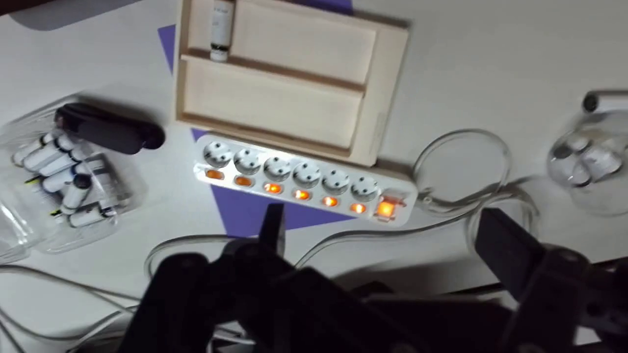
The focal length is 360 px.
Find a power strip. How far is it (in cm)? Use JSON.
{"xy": [369, 194], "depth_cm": 52.4}
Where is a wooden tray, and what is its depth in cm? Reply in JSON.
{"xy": [297, 94], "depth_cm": 49.8}
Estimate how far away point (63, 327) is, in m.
0.664
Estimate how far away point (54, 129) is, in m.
0.509
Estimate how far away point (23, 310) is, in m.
0.652
